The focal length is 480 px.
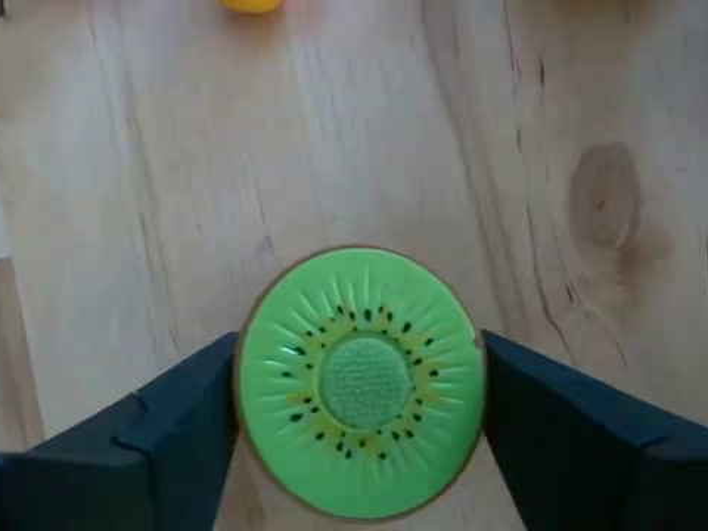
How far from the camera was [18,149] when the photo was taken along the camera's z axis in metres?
0.125

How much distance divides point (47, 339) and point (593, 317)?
0.461 feet

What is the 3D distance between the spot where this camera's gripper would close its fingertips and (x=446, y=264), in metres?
0.028

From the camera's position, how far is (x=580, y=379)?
8.1 cm

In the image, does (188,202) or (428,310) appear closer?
(428,310)

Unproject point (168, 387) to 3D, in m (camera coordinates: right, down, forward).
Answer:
(-0.029, 0.019, 0.073)

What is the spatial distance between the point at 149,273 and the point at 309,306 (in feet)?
0.191

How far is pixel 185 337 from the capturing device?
0.399 feet

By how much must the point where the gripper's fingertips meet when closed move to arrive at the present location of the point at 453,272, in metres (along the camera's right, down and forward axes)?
(0.022, -0.017, 0.008)

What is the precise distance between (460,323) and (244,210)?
0.204 ft

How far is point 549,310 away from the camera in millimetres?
117

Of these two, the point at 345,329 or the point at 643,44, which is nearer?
the point at 345,329

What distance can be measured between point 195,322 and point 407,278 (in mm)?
62

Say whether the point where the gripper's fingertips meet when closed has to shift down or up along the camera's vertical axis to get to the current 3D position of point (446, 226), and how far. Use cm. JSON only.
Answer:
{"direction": "up", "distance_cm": 2.8}

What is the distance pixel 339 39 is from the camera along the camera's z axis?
0.120 m

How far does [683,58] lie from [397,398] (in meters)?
0.103

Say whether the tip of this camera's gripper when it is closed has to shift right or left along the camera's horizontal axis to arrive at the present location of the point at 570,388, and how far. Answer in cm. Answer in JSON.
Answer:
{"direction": "right", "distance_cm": 3.1}

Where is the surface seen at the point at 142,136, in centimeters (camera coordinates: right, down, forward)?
(-5.6, -3.4, 12.3)

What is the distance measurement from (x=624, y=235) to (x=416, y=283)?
0.059 meters

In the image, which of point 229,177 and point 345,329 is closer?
point 345,329

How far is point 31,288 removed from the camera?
0.408ft

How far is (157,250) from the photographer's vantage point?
0.122 meters

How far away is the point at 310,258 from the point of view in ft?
0.288

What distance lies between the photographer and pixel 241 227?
12.1 centimetres

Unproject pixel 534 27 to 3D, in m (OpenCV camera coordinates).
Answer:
(0.043, -0.057, 0.117)
